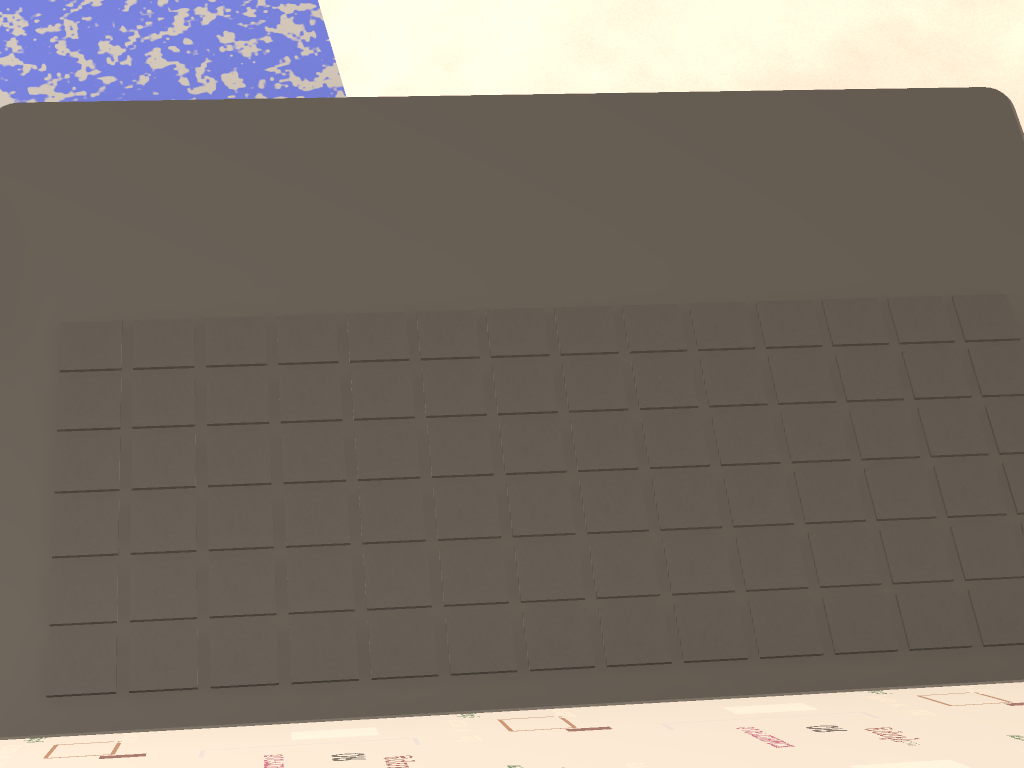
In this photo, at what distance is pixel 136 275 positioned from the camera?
1.751ft

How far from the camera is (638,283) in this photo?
1.793 feet

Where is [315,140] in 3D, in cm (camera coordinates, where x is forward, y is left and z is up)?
(56.9, 5.7, 7.1)

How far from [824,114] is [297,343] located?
18.2 centimetres

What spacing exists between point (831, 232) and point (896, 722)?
196 millimetres

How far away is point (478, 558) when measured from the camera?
1.600 ft

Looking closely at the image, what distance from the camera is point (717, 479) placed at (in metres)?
0.509

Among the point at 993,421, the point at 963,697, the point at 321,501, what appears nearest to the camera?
the point at 963,697

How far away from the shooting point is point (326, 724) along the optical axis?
1.456 feet

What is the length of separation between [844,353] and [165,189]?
7.71 inches

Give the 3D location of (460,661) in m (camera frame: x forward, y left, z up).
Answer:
(0.470, 0.012, -0.067)

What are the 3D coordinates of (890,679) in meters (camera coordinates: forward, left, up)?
(0.478, -0.093, -0.072)

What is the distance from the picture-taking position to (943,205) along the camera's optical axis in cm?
57.4

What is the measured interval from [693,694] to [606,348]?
10.5 cm

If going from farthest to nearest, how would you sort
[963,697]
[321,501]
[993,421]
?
[993,421], [321,501], [963,697]

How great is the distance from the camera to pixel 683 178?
0.572 m

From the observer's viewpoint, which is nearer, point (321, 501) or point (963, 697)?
point (963, 697)

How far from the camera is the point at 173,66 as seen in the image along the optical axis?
0.599 m

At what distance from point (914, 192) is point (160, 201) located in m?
0.219

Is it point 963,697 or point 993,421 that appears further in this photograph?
point 993,421

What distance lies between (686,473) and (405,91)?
16.6cm

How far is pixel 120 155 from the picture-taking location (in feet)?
1.835

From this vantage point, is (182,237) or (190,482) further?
(182,237)
